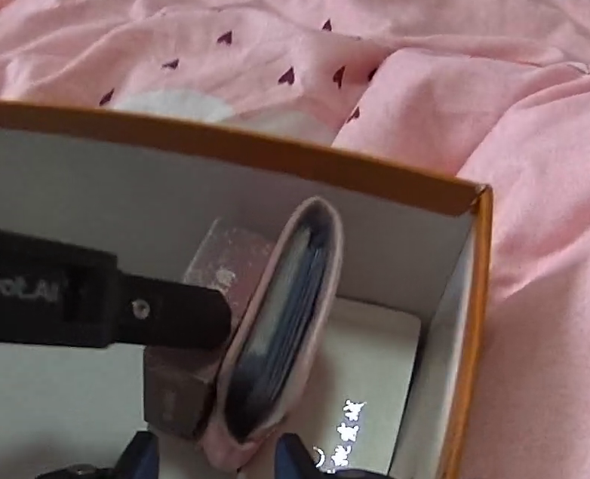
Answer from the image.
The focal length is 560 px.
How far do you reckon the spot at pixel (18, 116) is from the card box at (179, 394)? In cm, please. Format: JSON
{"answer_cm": 14.3}
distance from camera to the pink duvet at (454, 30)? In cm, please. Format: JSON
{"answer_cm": 41.9}
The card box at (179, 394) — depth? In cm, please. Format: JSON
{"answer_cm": 16.0}
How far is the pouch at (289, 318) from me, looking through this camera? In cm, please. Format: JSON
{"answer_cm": 15.7}
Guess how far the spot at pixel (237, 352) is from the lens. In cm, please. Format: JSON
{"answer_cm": 15.9}
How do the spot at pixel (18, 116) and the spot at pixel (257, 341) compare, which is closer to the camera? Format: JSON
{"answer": "spot at pixel (257, 341)"}
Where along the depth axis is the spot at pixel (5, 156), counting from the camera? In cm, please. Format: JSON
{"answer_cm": 24.0}
